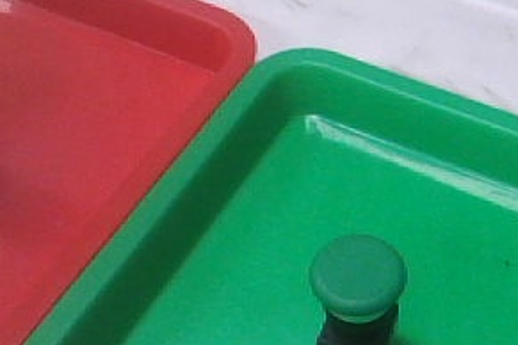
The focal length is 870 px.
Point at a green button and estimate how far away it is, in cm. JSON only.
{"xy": [358, 276], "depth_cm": 34.0}
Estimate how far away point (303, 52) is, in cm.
47.7
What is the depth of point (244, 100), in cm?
45.7
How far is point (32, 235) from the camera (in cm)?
43.9
